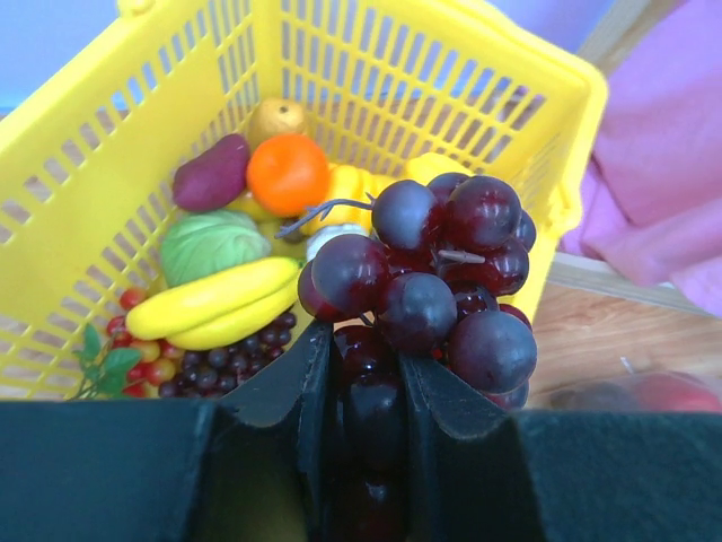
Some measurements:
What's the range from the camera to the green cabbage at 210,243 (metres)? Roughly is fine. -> It's about 0.39 metres away.
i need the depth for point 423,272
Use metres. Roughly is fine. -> Somewhere near 0.11 metres.
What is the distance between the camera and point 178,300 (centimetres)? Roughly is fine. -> I'd say 36 centimetres.
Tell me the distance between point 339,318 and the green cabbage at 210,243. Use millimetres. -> The distance is about 305 millimetres.
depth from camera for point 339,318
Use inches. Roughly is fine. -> Close to 5 inches.
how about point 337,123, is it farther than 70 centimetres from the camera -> no
